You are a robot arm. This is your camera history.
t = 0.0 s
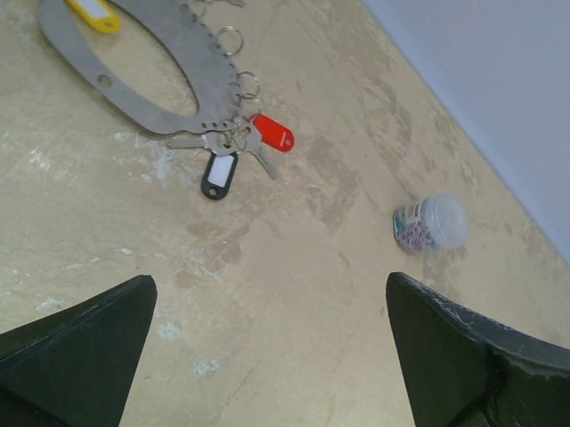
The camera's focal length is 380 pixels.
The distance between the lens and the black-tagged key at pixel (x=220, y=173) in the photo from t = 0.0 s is 297 mm.
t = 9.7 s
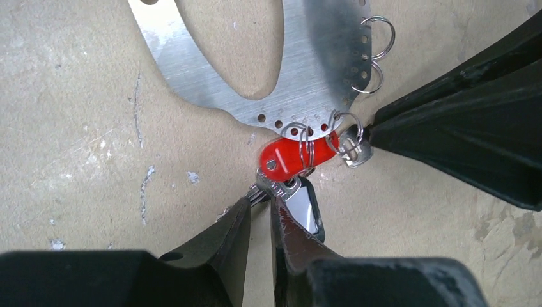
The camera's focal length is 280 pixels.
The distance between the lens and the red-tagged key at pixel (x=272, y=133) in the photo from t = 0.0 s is 336 mm.
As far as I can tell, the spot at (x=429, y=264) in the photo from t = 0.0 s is 444 mm from the camera.
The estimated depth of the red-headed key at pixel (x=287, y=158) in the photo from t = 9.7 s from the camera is 152 mm.
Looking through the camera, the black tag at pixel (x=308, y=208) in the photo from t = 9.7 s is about 160 mm away.
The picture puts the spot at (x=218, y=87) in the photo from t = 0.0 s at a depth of 314 mm.
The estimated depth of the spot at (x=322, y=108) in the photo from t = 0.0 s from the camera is 390 mm.
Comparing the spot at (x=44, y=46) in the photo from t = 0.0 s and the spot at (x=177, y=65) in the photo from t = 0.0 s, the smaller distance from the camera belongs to the spot at (x=44, y=46) in the photo from t = 0.0 s.
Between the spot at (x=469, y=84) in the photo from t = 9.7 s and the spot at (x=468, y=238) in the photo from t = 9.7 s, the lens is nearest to the spot at (x=469, y=84) in the photo from t = 9.7 s.
